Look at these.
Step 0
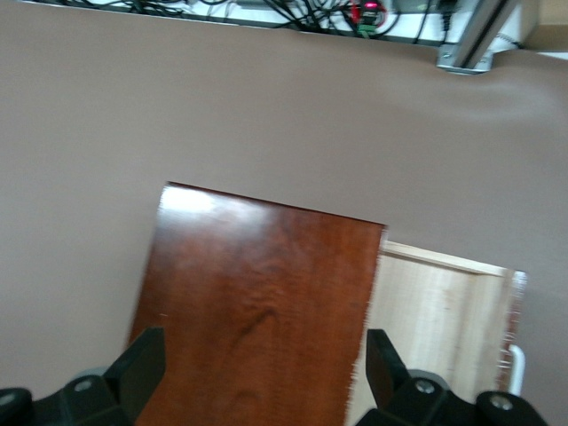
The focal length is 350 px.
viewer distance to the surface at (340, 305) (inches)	14
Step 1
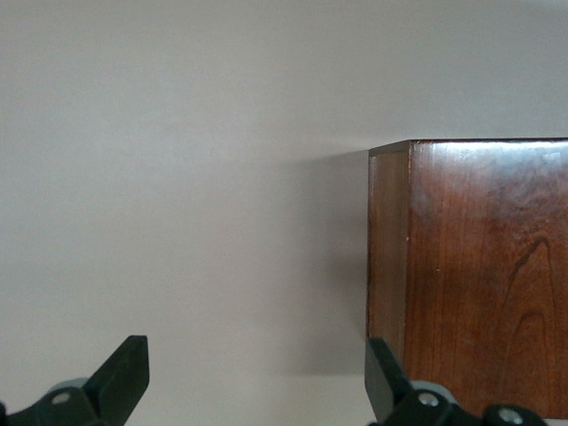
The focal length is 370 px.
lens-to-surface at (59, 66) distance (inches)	24
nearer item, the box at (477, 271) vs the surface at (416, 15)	box at (477, 271)
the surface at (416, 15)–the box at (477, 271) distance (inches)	17
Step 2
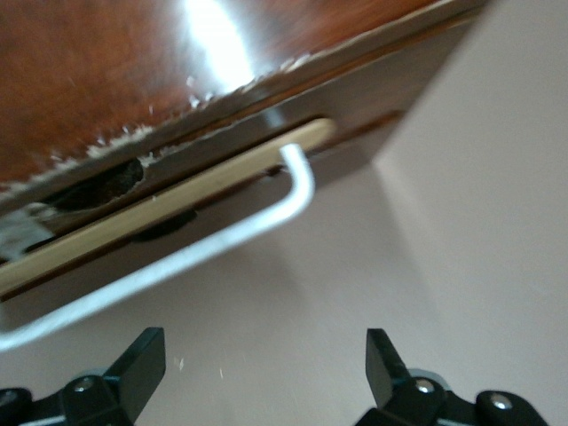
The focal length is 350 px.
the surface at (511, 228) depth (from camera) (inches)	12
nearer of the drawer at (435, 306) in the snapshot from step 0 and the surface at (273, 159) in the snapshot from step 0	drawer at (435, 306) in the snapshot from step 0
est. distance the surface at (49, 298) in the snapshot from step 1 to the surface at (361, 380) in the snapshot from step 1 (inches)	23
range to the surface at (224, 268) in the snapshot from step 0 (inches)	15
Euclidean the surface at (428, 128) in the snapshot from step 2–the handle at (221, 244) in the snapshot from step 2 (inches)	10
